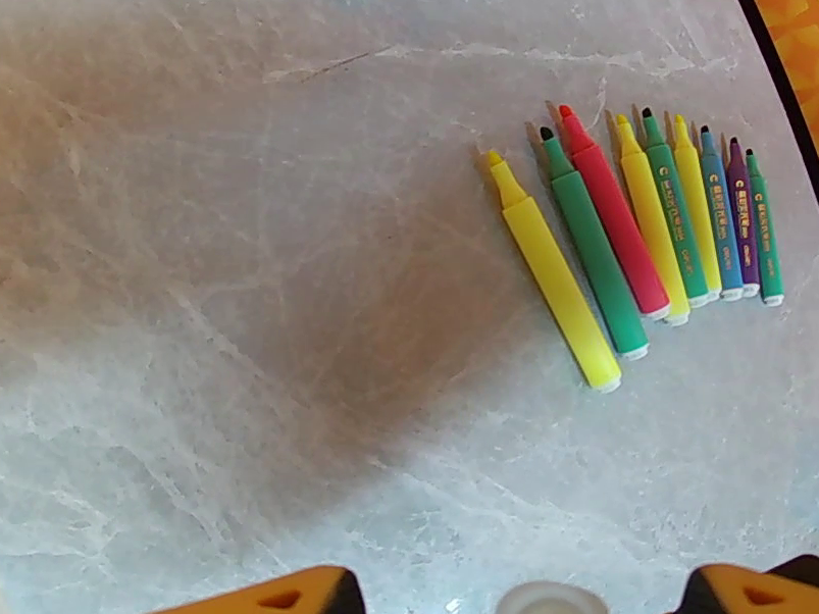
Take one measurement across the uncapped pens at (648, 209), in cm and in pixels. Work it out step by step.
True span: about 12.3 cm
Edge pixels: (620, 115), (682, 323)
Apparent span = sqrt((682 - 620)^2 + (323 - 115)^2) = 217 px
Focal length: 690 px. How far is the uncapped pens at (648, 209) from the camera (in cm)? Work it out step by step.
Distance = focal length * true span / apparent span = 690 * 12.3 / 217 = 39.1 cm
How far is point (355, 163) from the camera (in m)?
0.26
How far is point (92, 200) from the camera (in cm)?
18.5
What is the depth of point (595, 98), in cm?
38.5
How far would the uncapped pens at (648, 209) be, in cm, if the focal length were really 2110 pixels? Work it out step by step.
Distance = focal length * true span / apparent span = 2110 * 12.3 / 217 = 119.6 cm
